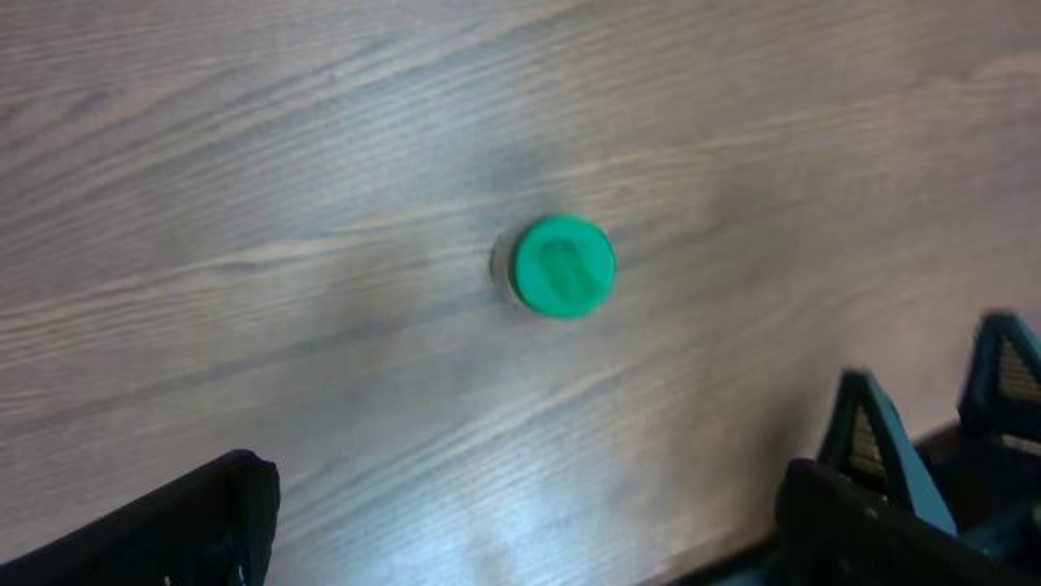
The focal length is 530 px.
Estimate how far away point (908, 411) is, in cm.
51.5
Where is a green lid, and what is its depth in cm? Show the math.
Position in the image: (561, 271)
Opposite edges: (511, 267), (615, 267)
Apparent size = 615 - 511 = 104 px
Physical size ≈ 6.8 cm
Distance = focal length · physical size / apparent size = 530 · 6.8 / 104 = 34.7 cm
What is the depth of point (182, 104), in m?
0.35
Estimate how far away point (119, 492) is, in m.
0.36
